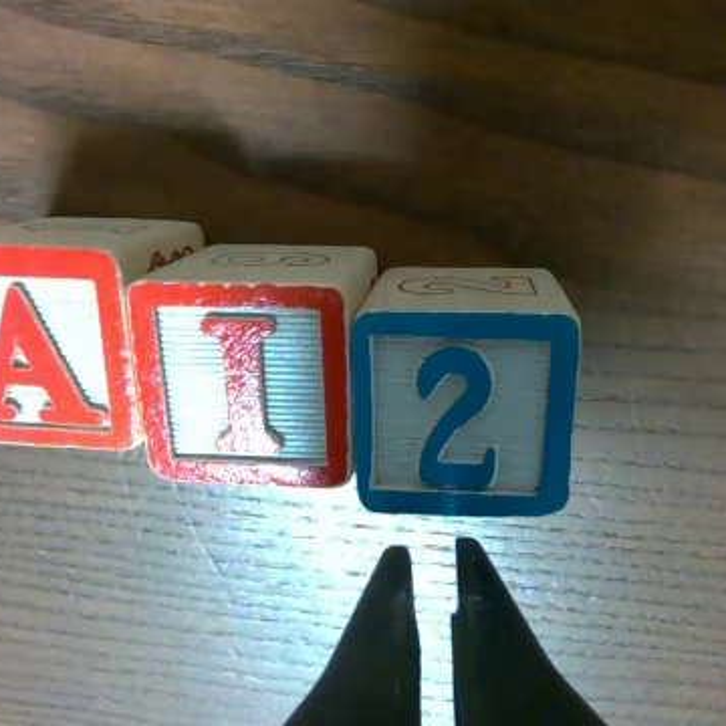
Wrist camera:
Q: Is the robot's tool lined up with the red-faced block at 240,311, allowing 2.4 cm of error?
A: No
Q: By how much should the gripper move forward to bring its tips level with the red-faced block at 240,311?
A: 0.9 cm
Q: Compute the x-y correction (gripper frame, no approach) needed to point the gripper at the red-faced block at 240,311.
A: Left: 2.3 cm / up: 4.1 cm
